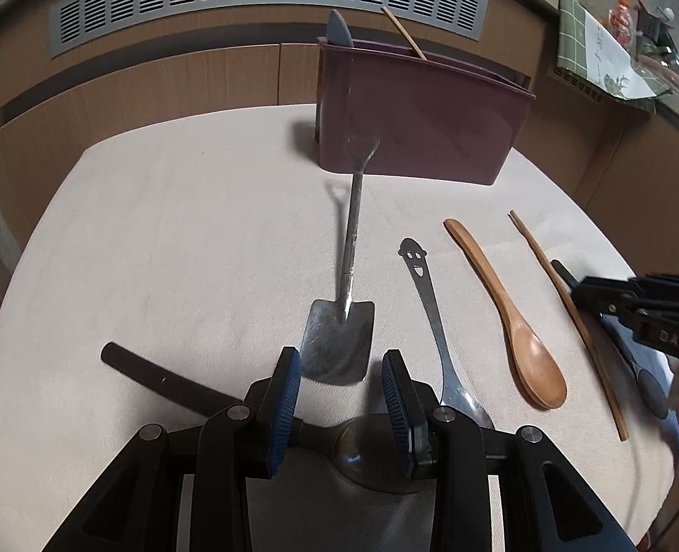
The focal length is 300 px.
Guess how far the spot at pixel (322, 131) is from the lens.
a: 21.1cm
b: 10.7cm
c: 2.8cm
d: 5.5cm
a: 21.1cm

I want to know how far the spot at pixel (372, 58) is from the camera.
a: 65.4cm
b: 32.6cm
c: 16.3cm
c: 16.3cm

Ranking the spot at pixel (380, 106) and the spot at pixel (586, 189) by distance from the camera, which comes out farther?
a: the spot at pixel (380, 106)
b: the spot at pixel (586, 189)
b: the spot at pixel (586, 189)

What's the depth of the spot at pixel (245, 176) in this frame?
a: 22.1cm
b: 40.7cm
a: 22.1cm

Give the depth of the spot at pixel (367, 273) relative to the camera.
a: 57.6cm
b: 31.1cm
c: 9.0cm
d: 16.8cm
d: 16.8cm

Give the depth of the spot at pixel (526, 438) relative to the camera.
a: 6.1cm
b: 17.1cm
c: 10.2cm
a: 6.1cm

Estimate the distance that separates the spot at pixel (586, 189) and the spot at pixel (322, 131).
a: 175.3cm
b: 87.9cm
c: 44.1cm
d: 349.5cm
b: 87.9cm

